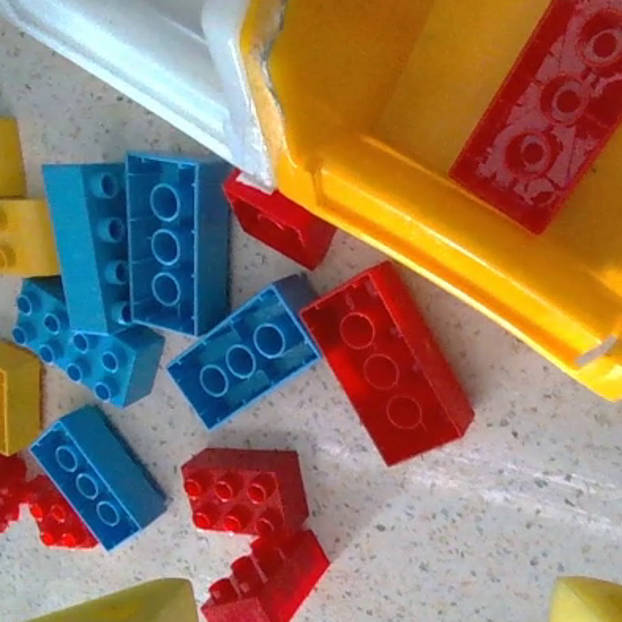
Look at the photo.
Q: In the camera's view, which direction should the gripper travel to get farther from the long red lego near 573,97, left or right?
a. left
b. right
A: a
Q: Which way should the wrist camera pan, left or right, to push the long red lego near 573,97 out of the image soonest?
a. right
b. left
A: b
